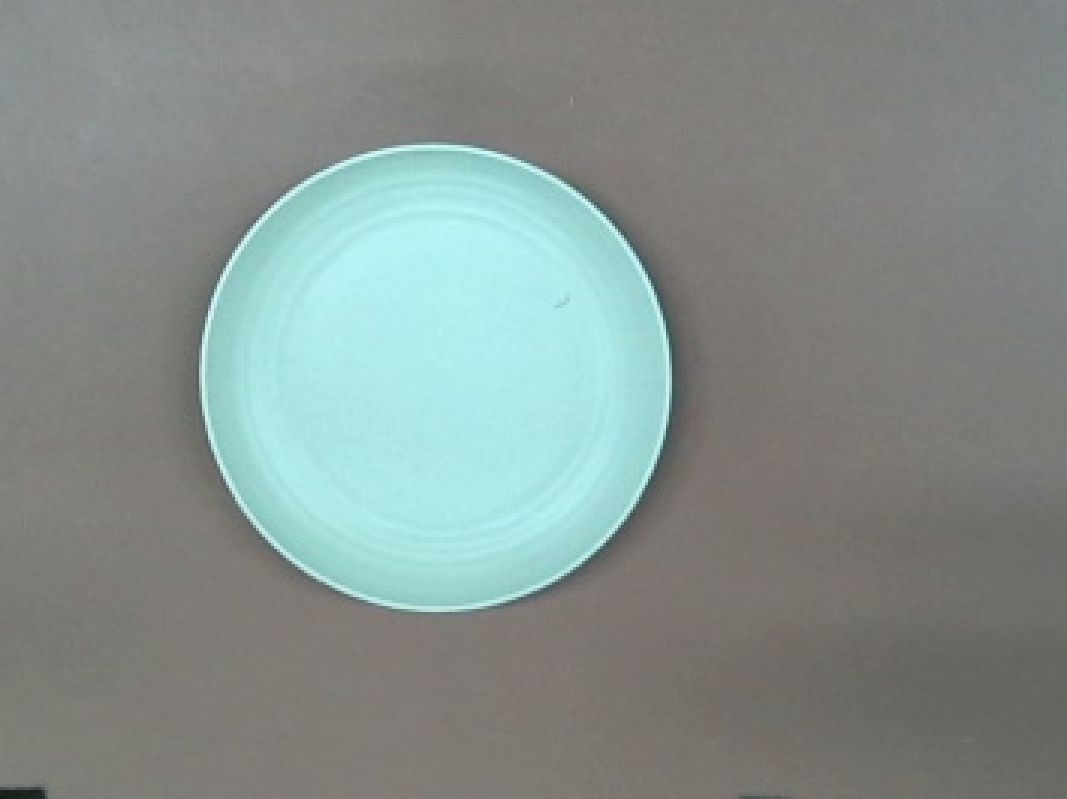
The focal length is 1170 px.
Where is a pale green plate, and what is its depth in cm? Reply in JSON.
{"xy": [435, 378], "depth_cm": 57.8}
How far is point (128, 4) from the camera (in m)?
0.57
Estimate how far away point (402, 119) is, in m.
0.57
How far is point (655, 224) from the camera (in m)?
0.57
